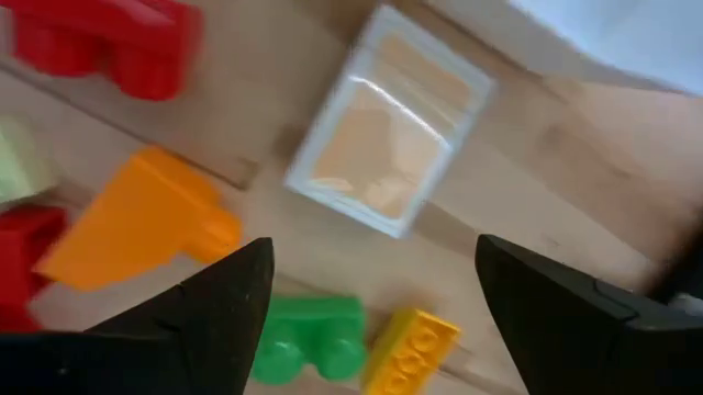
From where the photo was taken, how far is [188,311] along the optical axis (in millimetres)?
63

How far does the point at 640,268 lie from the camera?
0.252 m

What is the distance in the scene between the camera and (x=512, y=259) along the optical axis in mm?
87

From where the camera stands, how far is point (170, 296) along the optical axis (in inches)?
2.68

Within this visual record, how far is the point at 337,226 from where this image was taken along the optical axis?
19.7 centimetres

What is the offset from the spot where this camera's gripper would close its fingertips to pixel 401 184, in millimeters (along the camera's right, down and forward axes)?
(15, -24, 68)

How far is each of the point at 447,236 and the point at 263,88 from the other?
13.2 centimetres

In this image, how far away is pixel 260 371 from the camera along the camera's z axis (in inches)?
6.69

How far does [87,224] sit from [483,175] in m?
0.194

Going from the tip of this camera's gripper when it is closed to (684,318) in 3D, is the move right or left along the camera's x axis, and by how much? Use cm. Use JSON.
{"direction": "right", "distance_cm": 4.7}

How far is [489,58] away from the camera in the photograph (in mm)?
185

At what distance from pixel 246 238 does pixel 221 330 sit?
0.121m

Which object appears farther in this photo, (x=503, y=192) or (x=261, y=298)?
(x=503, y=192)

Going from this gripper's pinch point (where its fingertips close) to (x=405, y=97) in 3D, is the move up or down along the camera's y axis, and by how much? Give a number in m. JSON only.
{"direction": "up", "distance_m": 0.065}

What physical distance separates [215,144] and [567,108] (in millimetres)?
194

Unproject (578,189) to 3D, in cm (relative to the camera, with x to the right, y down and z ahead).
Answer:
(14.4, -0.4, 22.1)

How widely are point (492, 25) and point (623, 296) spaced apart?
0.128 m

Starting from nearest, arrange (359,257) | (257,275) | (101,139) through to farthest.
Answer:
(257,275) → (101,139) → (359,257)

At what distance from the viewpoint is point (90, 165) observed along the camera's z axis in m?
0.163

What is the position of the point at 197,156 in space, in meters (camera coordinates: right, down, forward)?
(-0.073, -0.019, 0.172)

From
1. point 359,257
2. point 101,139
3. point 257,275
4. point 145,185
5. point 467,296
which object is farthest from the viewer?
point 467,296

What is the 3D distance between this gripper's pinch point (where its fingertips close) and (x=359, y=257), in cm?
9.7

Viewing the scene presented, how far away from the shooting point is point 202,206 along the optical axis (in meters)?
0.150

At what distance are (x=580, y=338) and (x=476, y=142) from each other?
0.146m

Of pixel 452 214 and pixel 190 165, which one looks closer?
pixel 190 165

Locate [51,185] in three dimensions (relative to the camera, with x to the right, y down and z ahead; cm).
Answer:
(-13.2, -0.4, 15.6)

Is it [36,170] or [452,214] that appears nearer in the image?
[36,170]
